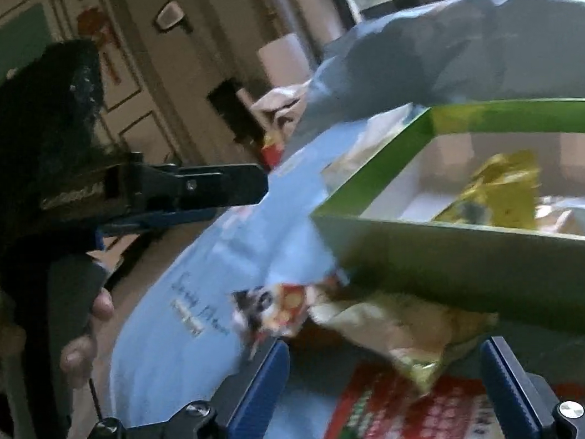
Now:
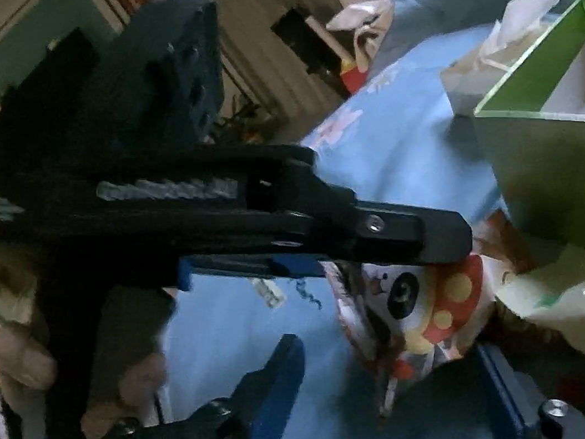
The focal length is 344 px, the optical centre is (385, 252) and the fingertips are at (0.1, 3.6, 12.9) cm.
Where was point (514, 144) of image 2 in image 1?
[338, 234]
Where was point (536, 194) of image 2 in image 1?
[359, 262]
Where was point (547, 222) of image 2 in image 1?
[371, 278]
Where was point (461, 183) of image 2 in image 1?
[321, 254]
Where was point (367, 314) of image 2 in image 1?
[248, 317]
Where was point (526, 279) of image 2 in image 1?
[331, 304]
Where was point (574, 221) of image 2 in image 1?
[387, 278]
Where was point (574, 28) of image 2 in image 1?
[418, 134]
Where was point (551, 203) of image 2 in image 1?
[371, 267]
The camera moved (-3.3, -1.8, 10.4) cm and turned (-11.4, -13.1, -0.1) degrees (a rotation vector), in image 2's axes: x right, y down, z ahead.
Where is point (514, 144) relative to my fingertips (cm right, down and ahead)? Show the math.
Same point in image 1: (338, 234)
Lens distortion: too large to triangulate
Depth ≈ 12.0 cm
Right of the camera ≈ 4.9 cm
Down from the camera ≈ -4.1 cm
Offset = (right, down, depth) - fingertips = (4.9, -4.1, 12.0) - (0.1, 3.6, 12.9) = (4.8, -7.7, -0.9) cm
Between the fingers? no
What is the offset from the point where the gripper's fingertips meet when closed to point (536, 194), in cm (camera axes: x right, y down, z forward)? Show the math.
Same point in image 1: (359, 262)
Lens distortion: too large to triangulate
Depth ≈ 13.3 cm
Right of the camera ≈ 6.3 cm
Down from the camera ≈ -2.4 cm
Offset = (right, down, depth) - fingertips = (6.3, -2.4, 13.3) - (0.1, 3.6, 12.9) = (6.2, -6.0, 0.4) cm
Between the fingers? no
